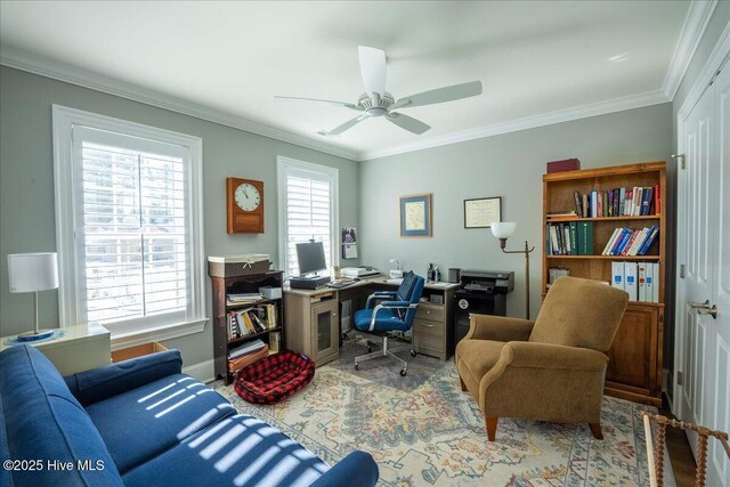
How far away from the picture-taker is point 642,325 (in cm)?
258

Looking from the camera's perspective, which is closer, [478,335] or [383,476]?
[383,476]

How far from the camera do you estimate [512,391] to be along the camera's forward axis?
6.76 feet

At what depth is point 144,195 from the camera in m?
2.64

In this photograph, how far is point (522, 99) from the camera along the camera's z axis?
9.54 feet

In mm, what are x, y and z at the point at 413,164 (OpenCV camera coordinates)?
(645, -1047, 4277)

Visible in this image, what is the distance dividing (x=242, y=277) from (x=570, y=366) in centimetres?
269

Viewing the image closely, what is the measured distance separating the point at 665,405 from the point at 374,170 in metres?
3.86

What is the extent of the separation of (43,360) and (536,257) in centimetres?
385

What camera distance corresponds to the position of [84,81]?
2.32 metres

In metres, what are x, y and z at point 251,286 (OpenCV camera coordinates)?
(-1.18, 0.45, 3.33)

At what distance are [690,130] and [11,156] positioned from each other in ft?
14.6

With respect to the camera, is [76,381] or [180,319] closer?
[76,381]

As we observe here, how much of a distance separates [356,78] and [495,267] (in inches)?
98.7

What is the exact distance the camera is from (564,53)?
7.07ft

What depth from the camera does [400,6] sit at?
1.70 metres

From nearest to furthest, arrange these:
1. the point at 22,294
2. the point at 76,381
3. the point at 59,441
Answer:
the point at 59,441, the point at 76,381, the point at 22,294

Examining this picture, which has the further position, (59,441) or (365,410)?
(365,410)

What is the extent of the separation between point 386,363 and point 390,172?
251cm

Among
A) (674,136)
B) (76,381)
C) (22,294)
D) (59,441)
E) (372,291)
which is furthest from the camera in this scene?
(372,291)

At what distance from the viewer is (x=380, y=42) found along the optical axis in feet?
6.59

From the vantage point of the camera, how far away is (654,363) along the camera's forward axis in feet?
8.25

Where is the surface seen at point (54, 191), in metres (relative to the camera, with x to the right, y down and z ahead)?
(-2.15, -0.36, 2.22)
